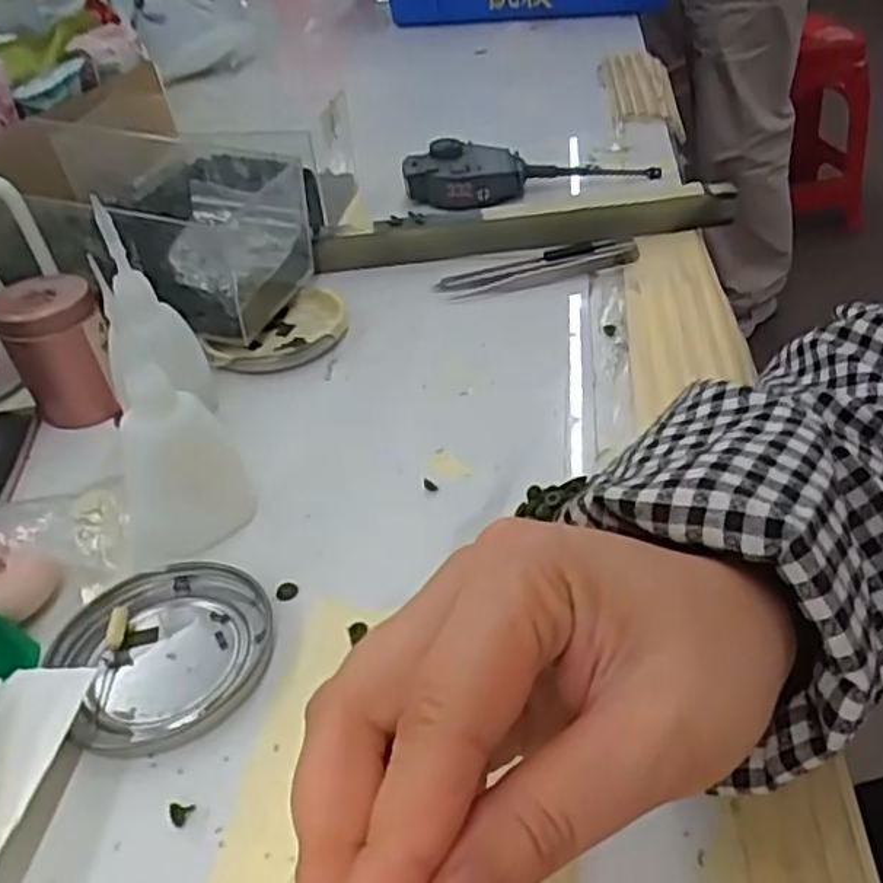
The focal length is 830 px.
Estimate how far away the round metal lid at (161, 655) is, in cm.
30.9
